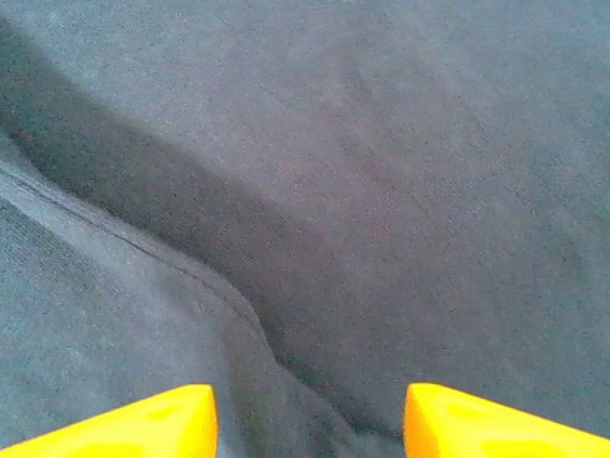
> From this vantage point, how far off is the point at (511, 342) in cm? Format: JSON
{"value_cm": 12.0}
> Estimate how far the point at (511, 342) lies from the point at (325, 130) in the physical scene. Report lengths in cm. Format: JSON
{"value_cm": 6.9}
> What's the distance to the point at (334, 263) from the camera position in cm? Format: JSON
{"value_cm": 12.0}
